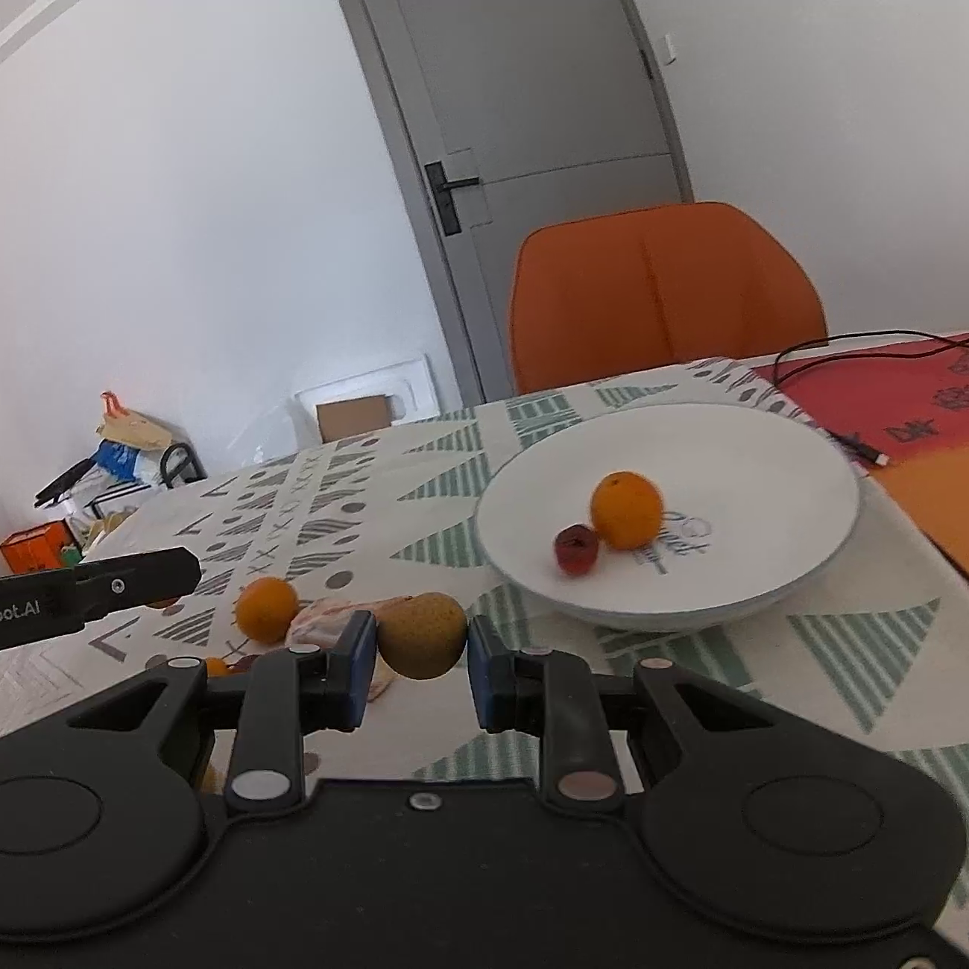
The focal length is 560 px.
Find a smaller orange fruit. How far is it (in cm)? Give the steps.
Location: (627, 502)
Edge pixels: (626, 472), (626, 549)
Size in the image = 549 − 472 = 77 px
True size ≈ 4.0 cm
Depth = focal length × true size / size in the image = 560 × 4.0 / 77 = 29.1 cm
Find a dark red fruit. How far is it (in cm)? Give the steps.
Location: (578, 546)
Edge pixels: (576, 525), (576, 575)
Size in the image = 575 − 525 = 50 px
True size ≈ 2.5 cm
Depth = focal length × true size / size in the image = 560 × 2.5 / 50 = 28.0 cm
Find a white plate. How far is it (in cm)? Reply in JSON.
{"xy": [764, 499], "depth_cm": 26.6}
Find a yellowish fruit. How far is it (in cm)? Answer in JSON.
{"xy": [424, 630], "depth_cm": 12.7}
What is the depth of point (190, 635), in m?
0.33
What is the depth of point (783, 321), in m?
0.63
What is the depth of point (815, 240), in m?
0.86
